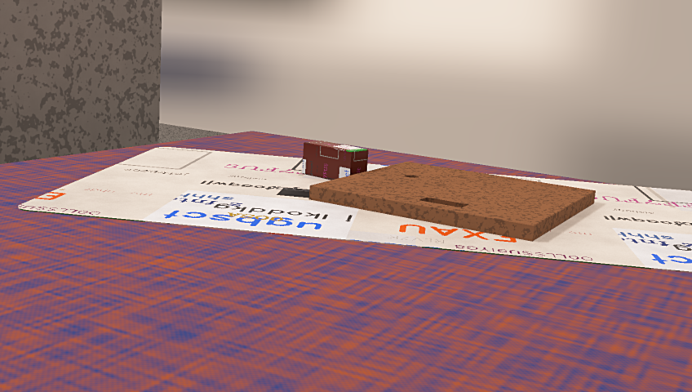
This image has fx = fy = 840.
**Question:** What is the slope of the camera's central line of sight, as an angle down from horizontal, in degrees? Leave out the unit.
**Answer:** 12

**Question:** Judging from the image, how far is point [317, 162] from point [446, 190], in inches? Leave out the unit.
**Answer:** 5.2

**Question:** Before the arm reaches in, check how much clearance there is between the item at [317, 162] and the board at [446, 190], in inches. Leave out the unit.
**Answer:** 0.2

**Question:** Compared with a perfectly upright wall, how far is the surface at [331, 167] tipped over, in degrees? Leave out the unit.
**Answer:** 0

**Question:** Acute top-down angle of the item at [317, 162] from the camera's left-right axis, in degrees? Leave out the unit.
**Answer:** 40

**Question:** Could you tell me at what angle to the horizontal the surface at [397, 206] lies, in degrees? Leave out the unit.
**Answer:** 89

